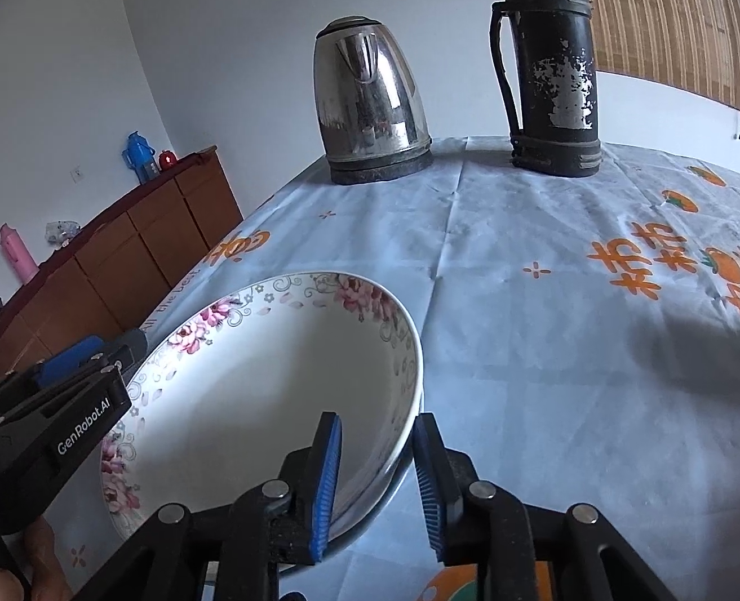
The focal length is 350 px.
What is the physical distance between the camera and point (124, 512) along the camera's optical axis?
0.11 m

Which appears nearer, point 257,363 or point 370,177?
point 257,363

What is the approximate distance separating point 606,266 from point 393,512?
0.771ft

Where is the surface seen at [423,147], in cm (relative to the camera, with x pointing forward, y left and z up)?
(46.7, -7.7, 22.5)

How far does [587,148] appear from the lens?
1.148ft

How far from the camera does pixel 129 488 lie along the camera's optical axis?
12.2 cm

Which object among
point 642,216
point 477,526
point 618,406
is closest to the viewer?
point 477,526

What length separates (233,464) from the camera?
0.500ft

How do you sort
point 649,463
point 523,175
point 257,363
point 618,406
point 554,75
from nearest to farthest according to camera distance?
point 649,463 < point 618,406 < point 257,363 < point 554,75 < point 523,175

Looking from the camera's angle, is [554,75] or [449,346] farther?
[554,75]

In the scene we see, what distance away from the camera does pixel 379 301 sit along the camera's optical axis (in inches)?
6.48

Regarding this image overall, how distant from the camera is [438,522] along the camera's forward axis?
0.221 feet

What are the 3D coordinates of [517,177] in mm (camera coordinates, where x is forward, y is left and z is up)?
(391, -184, 159)

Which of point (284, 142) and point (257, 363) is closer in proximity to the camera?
point (257, 363)

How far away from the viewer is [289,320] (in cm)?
19.9

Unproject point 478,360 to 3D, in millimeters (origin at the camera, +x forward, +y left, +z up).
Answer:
(189, -62, -33)

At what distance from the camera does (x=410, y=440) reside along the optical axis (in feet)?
0.34

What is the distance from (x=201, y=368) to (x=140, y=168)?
7.874ft

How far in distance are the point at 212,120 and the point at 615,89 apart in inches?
91.35

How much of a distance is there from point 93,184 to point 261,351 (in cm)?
235.8

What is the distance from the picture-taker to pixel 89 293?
4.324 ft

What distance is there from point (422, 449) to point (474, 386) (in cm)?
9.3

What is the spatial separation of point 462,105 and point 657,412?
5.528 feet
